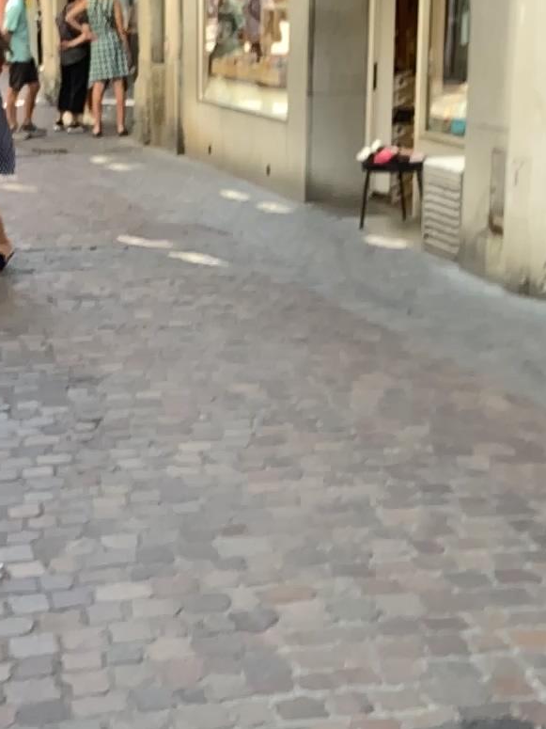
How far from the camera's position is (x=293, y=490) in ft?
14.2

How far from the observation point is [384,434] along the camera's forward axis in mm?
4924

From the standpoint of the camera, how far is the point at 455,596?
359cm

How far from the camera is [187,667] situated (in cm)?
317

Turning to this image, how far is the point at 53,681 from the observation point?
310cm
